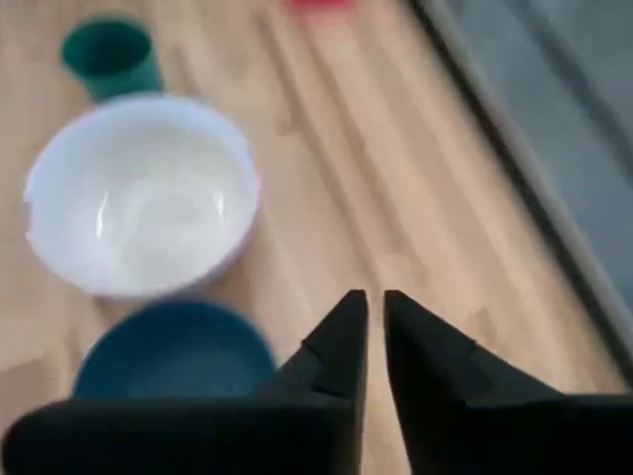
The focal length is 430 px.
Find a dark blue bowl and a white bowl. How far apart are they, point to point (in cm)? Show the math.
Dark blue bowl: at (185, 350), depth: about 35.9 cm
White bowl: at (144, 184), depth: about 41.3 cm
Gap across the image: about 15.8 cm
Depth gap = 41.3 - 35.9 = 5.4 cm
Distance = sqrt(gap across the image^2 + depth gap^2) = sqrt(15.8^2 + 5.4^2) = 16.7 cm
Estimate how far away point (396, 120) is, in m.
0.507
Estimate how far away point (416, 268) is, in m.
0.438
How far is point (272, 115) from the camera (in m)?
0.493
